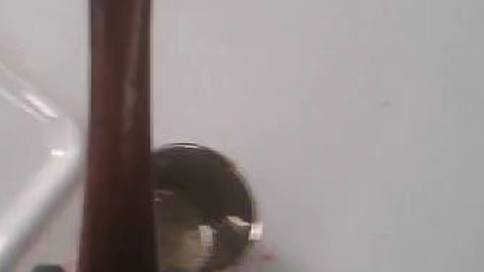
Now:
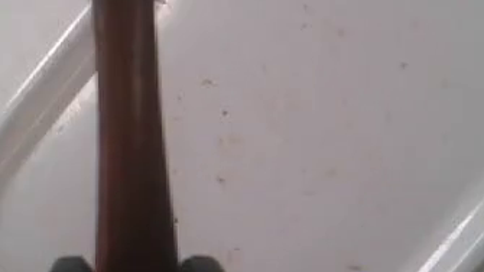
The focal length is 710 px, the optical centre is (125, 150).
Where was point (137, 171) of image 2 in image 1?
moved
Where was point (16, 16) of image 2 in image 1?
out of view
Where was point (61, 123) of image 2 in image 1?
out of view
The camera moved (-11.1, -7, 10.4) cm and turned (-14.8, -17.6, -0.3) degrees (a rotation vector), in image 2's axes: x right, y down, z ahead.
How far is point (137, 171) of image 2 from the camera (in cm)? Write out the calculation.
In image 1: it moved, so can't triangulate
Depth ≈ 10.3 cm
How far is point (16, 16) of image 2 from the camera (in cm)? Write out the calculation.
In image 1: out of view, so can't triangulate
Depth ≈ 34.7 cm
